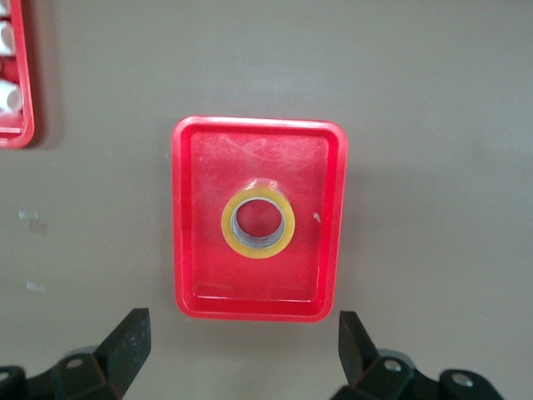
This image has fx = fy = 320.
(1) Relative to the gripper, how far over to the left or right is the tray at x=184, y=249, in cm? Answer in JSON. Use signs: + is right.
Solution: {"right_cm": -12.3}
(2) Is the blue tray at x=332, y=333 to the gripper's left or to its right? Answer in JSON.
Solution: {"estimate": null}
